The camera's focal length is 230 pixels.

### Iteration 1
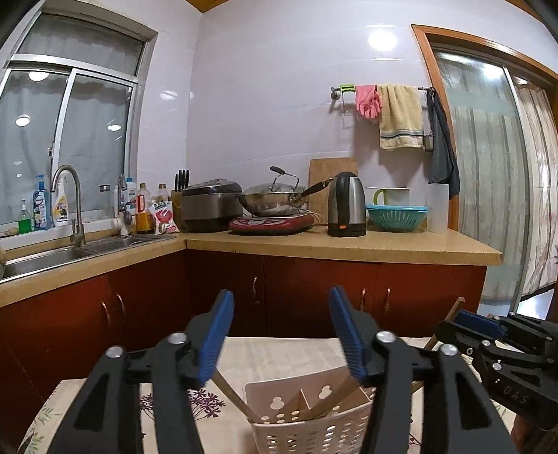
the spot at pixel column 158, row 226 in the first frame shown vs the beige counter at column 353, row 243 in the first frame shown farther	spot at pixel column 158, row 226 in the first frame shown

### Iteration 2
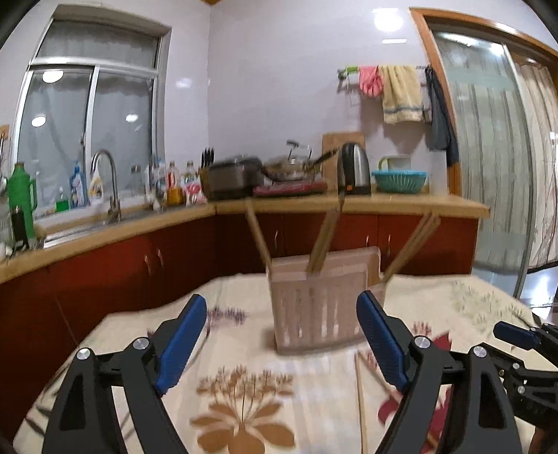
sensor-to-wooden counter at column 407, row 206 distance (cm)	64.0
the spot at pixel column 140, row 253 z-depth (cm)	68.8
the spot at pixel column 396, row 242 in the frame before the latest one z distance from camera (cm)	64.8
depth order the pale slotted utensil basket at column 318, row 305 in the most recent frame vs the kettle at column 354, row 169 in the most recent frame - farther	kettle
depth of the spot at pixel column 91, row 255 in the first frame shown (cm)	55.0
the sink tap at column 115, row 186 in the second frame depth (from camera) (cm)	94.4
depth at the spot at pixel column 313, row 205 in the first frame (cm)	114.2
